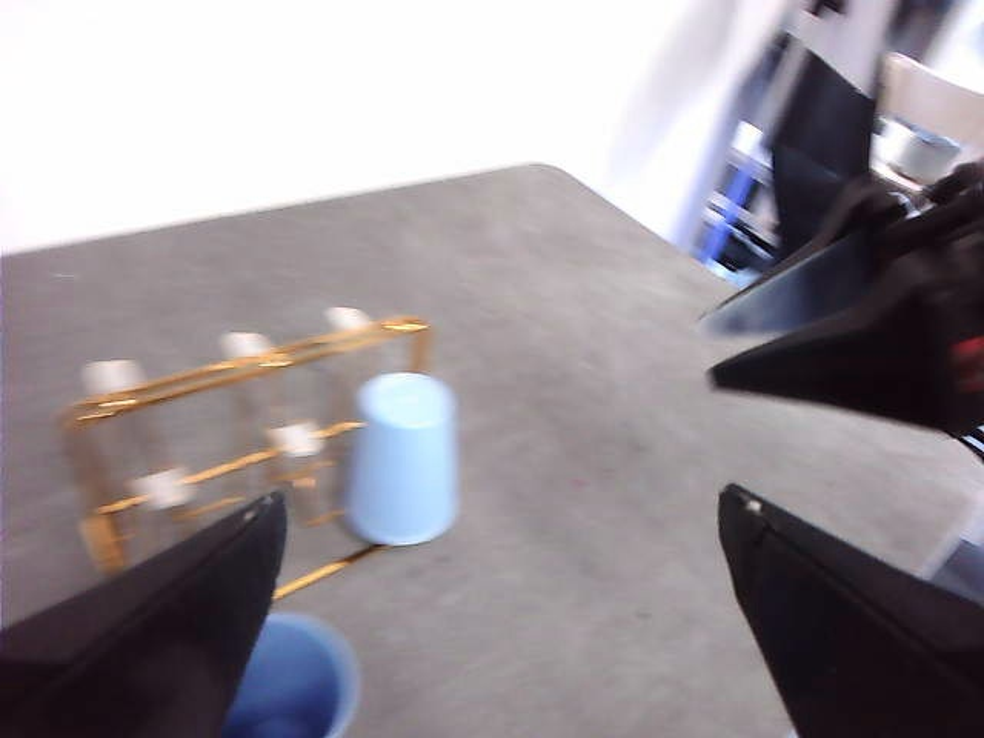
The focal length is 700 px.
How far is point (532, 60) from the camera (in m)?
0.991
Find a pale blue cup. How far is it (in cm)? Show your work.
Position in the image: (402, 491)
Edges: (402, 372), (402, 545)
Span in the image = 545 - 372 = 173 px
Real span ~ 13.2 cm
Distance from the camera = focal length * real span / span in the image = 700 * 13.2 / 173 = 53.4 cm
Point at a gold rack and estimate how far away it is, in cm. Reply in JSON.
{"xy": [100, 529], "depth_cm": 51.6}
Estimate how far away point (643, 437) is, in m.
0.728
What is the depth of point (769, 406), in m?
0.812
